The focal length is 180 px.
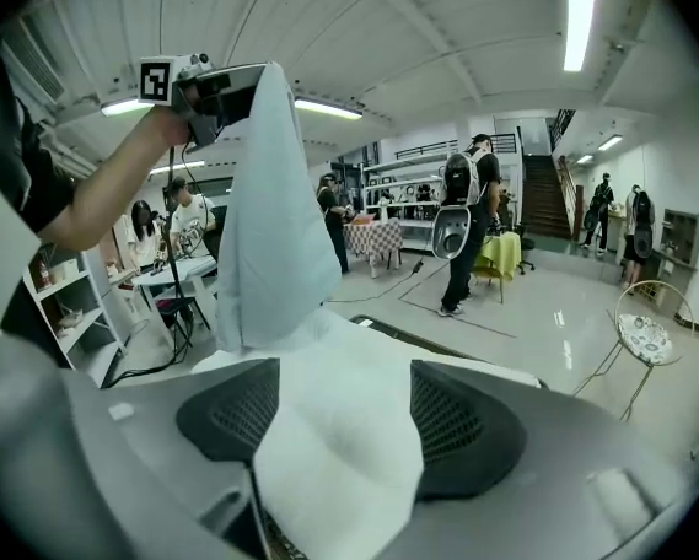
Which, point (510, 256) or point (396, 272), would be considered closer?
point (510, 256)

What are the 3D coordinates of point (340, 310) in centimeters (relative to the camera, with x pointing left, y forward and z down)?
(9.4, 202.4, 33.2)

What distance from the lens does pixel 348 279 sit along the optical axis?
9.125 feet

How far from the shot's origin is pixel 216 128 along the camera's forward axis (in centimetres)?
20.4

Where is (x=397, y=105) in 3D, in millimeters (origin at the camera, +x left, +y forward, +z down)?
(-907, 2543, -3177)

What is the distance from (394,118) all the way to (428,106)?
79.2cm

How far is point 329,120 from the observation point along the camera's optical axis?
2995 millimetres

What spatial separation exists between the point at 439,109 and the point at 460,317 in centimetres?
378.0

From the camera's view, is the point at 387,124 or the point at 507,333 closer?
the point at 507,333

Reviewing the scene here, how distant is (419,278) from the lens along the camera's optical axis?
2.549 meters

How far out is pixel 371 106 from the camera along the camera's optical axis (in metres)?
2.577

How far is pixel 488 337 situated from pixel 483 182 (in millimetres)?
1272

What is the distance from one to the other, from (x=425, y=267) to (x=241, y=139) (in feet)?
14.968

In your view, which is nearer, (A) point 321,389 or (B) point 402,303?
(A) point 321,389

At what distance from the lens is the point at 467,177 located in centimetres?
120.5

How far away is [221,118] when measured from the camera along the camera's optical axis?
20.6cm

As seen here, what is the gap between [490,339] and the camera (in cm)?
128.2
